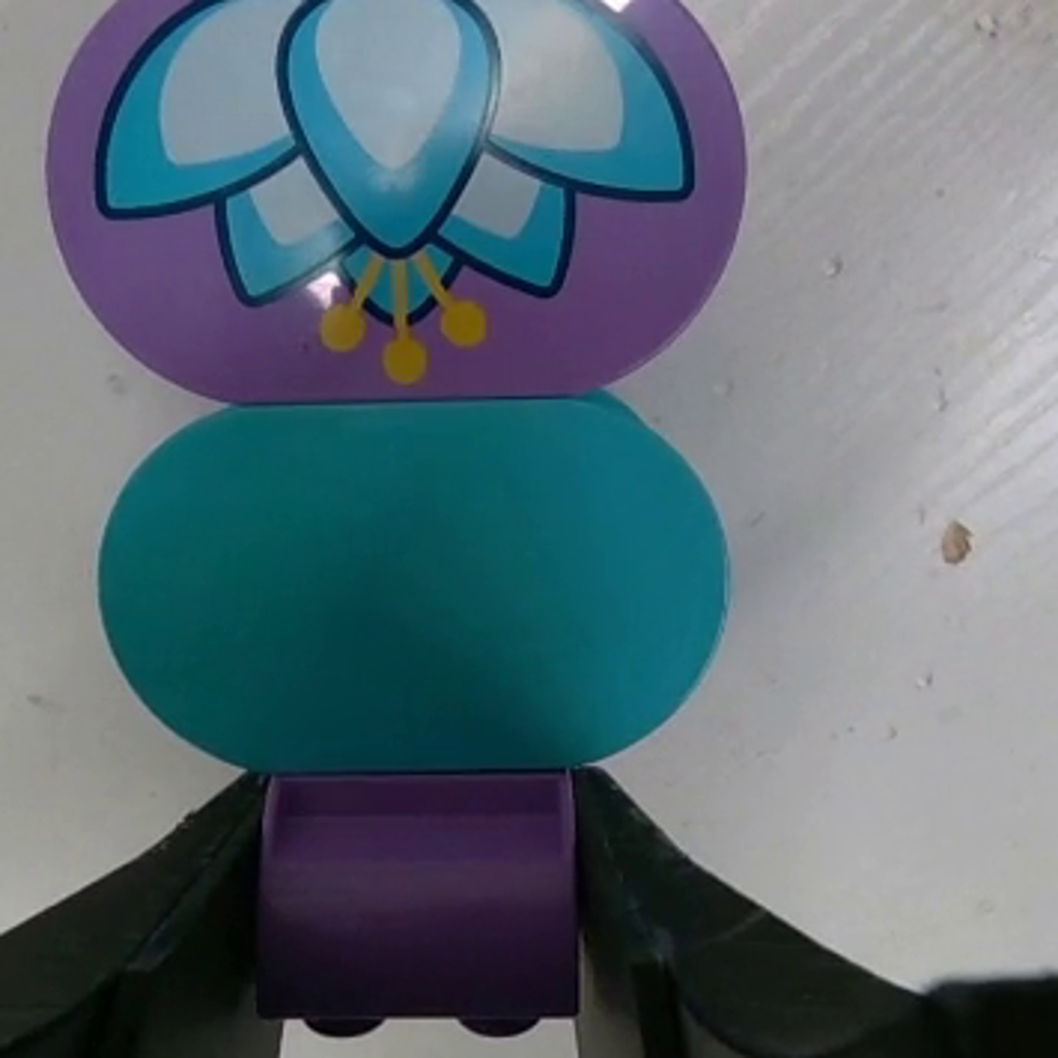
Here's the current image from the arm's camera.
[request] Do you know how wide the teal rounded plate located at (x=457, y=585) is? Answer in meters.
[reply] 0.037 metres
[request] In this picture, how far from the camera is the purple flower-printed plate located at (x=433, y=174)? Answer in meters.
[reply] 0.104 metres
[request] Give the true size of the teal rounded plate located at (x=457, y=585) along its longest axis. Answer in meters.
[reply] 0.062 metres
